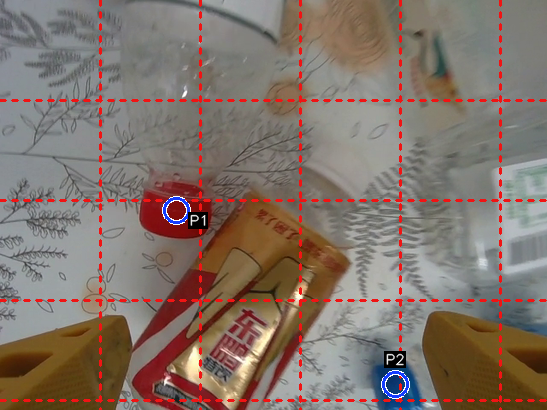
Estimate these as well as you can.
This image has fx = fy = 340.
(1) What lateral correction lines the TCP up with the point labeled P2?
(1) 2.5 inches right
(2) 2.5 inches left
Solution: 1
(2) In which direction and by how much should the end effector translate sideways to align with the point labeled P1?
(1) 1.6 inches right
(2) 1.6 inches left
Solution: 2
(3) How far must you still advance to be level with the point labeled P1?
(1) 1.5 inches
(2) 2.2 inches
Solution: 2
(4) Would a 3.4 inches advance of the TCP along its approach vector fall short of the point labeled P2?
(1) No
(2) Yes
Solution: 1
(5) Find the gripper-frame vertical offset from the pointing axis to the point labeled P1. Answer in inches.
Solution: 0.4 inches up.
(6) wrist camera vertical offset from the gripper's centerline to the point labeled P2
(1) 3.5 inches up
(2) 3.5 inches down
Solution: 2
